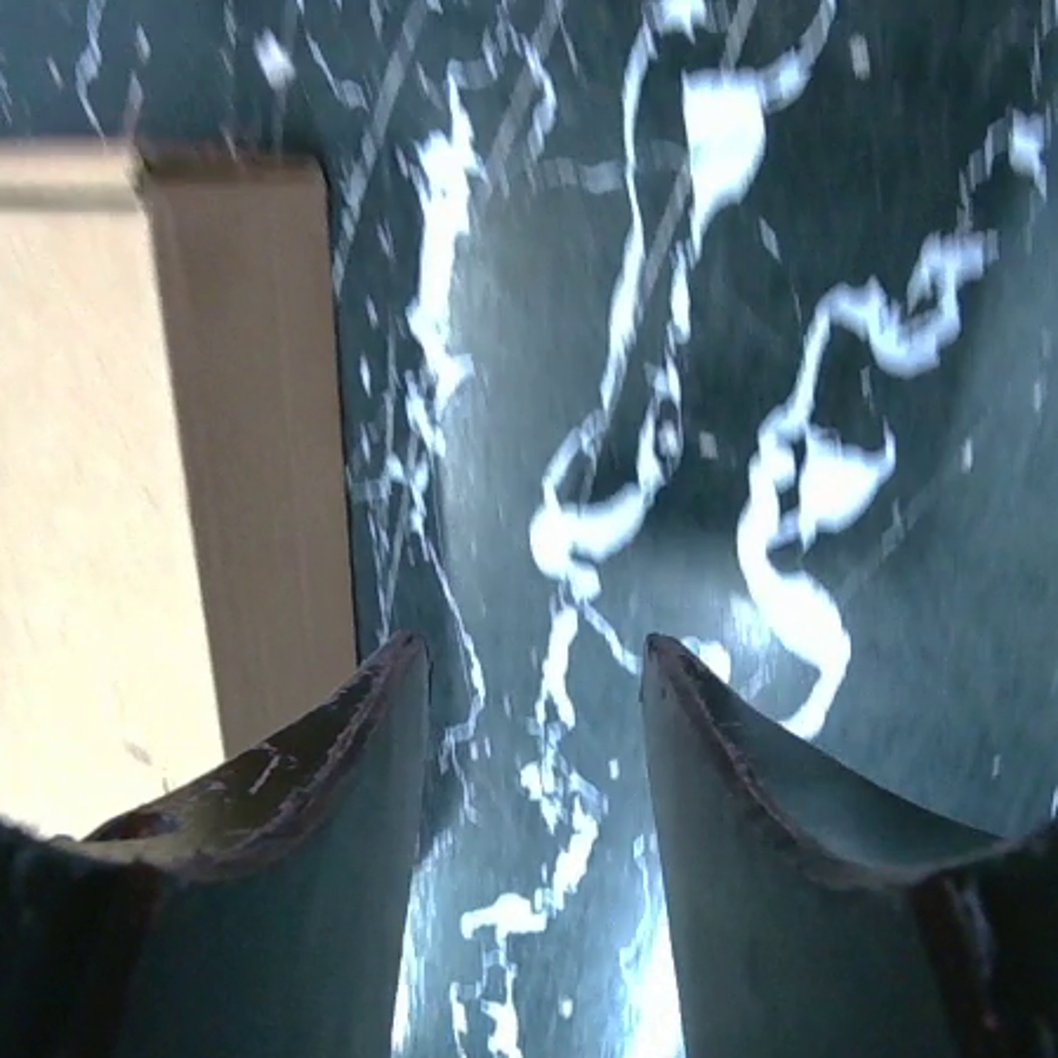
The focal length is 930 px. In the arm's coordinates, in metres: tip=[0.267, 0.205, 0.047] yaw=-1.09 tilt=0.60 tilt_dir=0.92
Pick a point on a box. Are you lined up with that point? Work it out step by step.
Box: pixel (71, 557)
Where the gripper would land if lowered straight down: (593, 579)
Error right in the image ≈ -0.073 m
Error up in the image ≈ 0.018 m
Image right, in the arm's axes = (cos(yaw), sin(yaw)) = (cos(-1.09), sin(-1.09)) = (0.462, -0.887)
Image up, in the arm's axes = (-sin(yaw), cos(yaw)) = (0.887, 0.462)
Move = error right × image right + error up × image up = -0.073 × (0.462, -0.887) + 0.018 × (0.887, 0.462) = (-0.018, 0.073) m
Target = tip + move = (0.267, 0.205) + (-0.018, 0.073) = (0.249, 0.278) m
Distance to move = √((-0.018)² + 0.073²) = 0.075 m
Lined up (within 0.02 m)? 0.075 ≥ 0.02, so no
